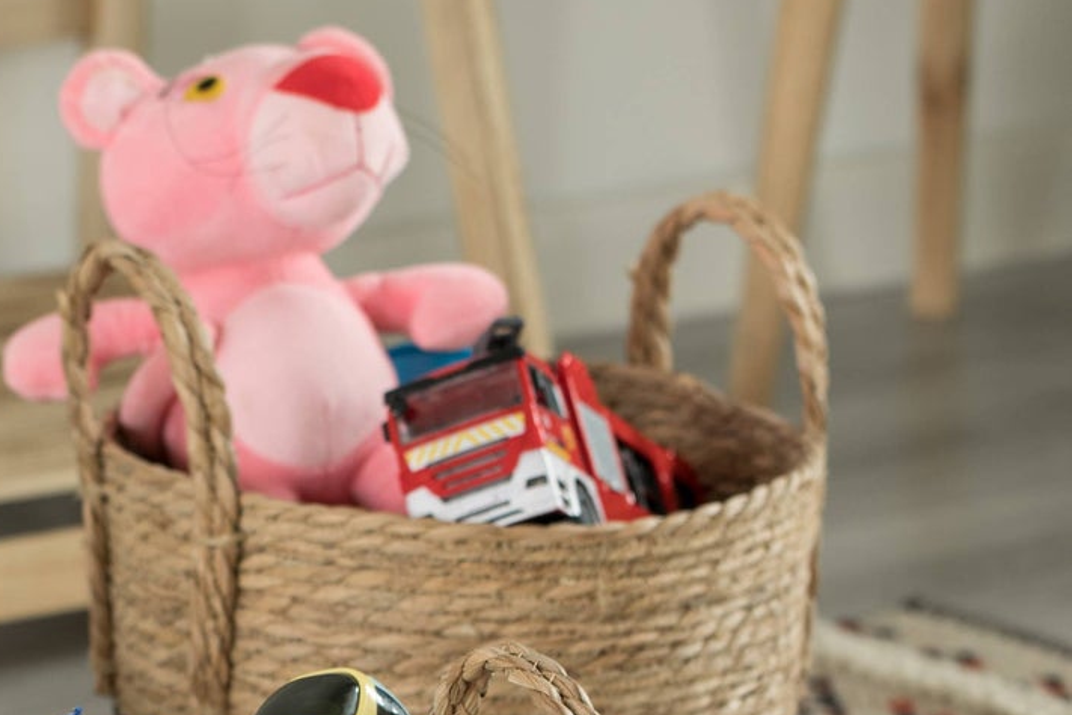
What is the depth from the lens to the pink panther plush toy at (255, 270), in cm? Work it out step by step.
Edge pixels: (321, 28), (321, 503)
True span across the view ≈ 20.5 cm
Span in pixels = 503 - 28 = 475 px
Focal length ≈ 8340 px
Distance = focal length · true span / span in pixels = 8340 · 20.5 / 475 = 359.9 cm
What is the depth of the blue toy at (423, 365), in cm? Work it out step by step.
Edge pixels: (396, 375), (472, 347)
True span across the view ≈ 3.6 cm
Span in pixels = √((472 - 396)² + (375 - 347)²) = 81 px
Distance = focal length · true span / span in pixels = 8340 · 3.6 / 81 = 370.7 cm
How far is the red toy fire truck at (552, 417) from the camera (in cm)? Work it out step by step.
Edge pixels: (398, 475), (692, 475)
True span across the view ≈ 12.3 cm
Span in pixels = 692 - 398 = 294 px
Distance = focal length · true span / span in pixels = 8340 · 12.3 / 294 = 348.9 cm
